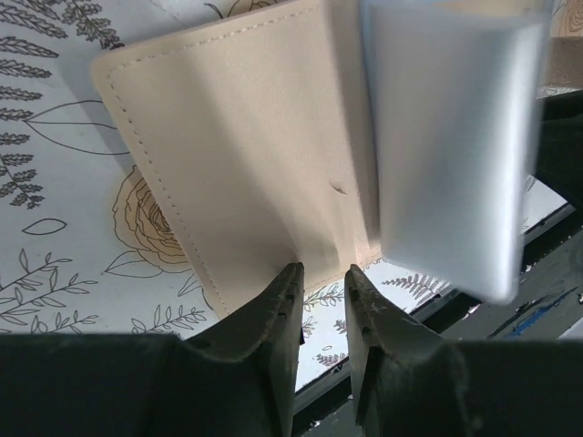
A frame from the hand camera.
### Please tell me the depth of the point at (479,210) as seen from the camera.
about 12.0 cm

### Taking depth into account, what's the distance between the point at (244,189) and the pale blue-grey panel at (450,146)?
about 6.4 cm

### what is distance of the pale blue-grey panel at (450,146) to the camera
about 11.5 cm

